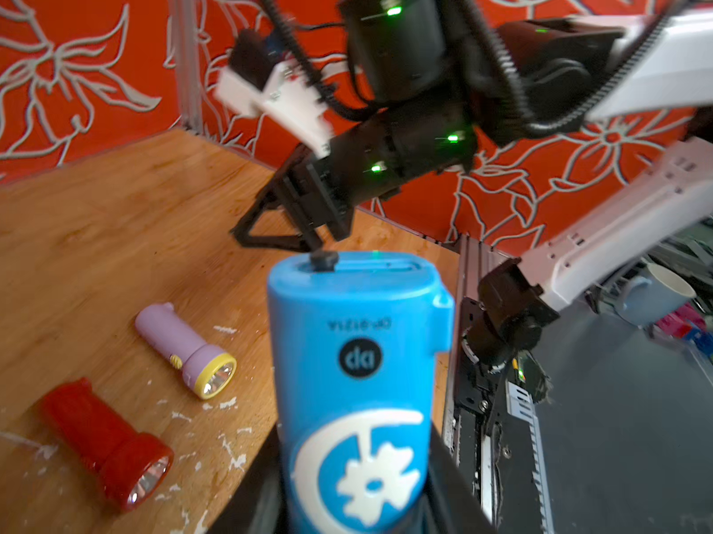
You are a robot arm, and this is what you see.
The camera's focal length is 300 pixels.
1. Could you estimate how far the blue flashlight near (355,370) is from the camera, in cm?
5.8 centimetres.
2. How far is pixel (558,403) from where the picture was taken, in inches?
17.5 inches.
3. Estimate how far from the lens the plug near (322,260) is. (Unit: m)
0.070 metres.
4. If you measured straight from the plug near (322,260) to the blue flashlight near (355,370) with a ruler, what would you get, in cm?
2.4 centimetres.
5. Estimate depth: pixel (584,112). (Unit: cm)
18.8 centimetres.
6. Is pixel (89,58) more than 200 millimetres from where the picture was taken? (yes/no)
Yes.
